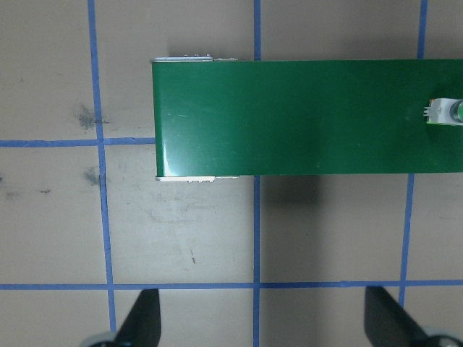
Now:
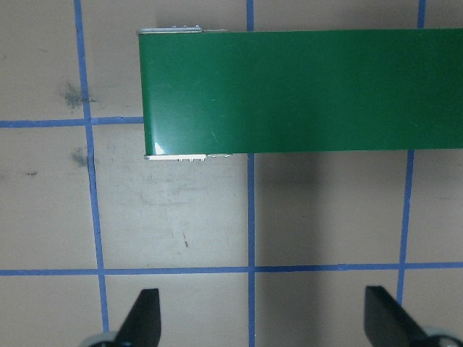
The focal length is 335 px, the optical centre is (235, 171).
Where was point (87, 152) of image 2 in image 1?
[99, 171]
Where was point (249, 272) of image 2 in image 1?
[254, 288]
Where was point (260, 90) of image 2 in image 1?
[267, 115]
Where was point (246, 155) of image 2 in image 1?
[252, 176]
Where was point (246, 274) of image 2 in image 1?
[251, 290]
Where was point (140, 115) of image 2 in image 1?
[151, 136]
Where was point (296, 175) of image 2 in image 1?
[300, 194]
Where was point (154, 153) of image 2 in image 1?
[165, 175]
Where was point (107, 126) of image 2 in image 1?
[119, 146]
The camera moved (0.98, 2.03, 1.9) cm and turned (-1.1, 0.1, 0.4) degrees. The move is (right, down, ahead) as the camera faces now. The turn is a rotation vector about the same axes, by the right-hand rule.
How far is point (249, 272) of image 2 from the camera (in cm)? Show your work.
Match in image 1: (254, 288)
Lens distortion: small
With the camera's turn undone = (254, 288) rotated by (1.1, -0.1, -0.4) degrees = (254, 281)
Disparity in y = 281 − 272 = 9 px, too small to triangulate
Estimated depth ≈ 53.7 cm
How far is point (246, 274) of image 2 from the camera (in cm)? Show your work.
Match in image 1: (251, 290)
Lens distortion: small
With the camera's turn undone = (251, 290) rotated by (1.1, -0.1, -0.4) degrees = (251, 283)
Disparity in y = 283 − 274 = 9 px, too small to triangulate
Estimated depth ≈ 53.8 cm
